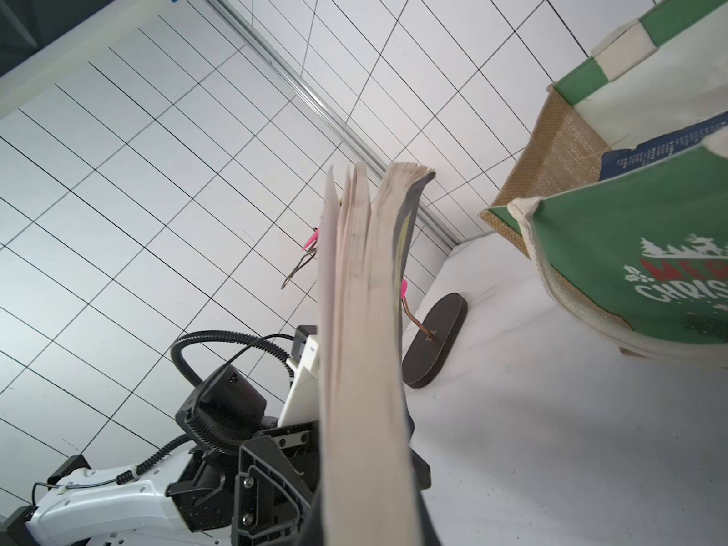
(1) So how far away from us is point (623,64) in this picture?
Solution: I'd say 29 centimetres.
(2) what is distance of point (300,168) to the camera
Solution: 83 centimetres or so.
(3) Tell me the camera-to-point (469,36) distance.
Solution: 50 centimetres.
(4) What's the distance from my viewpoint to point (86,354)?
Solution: I'd say 61 centimetres.
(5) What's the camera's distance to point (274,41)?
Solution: Somewhere near 78 centimetres.
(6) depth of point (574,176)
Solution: Point (574,176) sits about 34 centimetres away.
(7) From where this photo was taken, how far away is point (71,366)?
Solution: About 60 centimetres from the camera.
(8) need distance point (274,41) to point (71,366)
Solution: About 82 centimetres.
